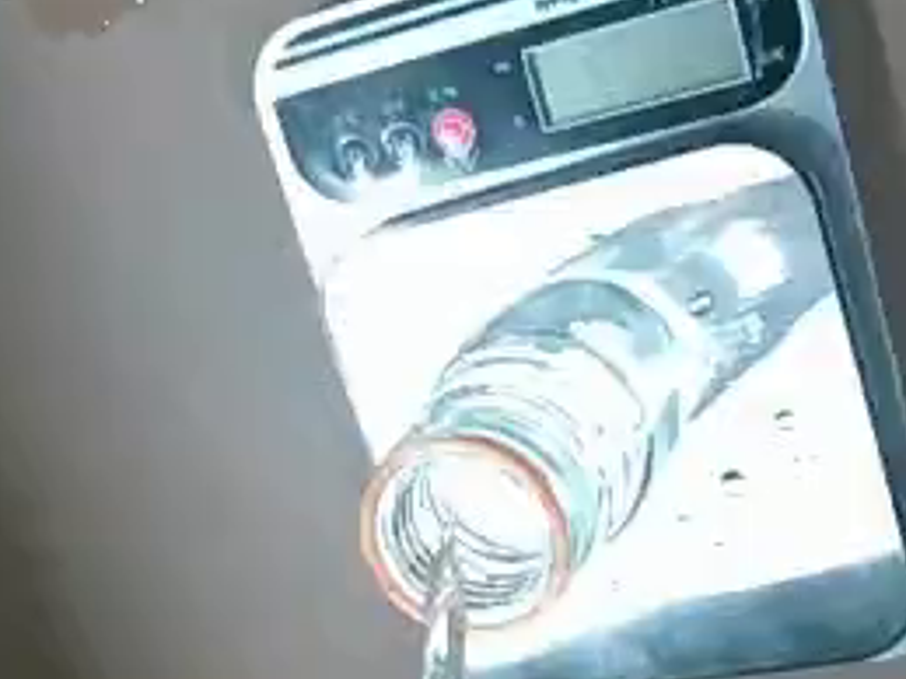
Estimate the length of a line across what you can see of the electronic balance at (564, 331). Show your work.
Actual span ≈ 13.9 cm
Edges: (348, 384), (867, 257)
Span in the image = √((867 − 348)² + (384 − 257)²) = 534 px
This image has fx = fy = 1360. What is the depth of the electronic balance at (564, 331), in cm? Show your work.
Depth = focal length × actual span ÷ span in the image = 1360 × 13.9 ÷ 534 = 35.4 cm
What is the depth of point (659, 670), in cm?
37.6
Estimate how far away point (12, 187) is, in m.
0.418
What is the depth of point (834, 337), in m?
0.327
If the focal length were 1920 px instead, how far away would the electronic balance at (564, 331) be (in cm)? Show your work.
Depth = focal length × actual span ÷ span in the image = 1920 × 13.9 ÷ 534 = 50.0 cm
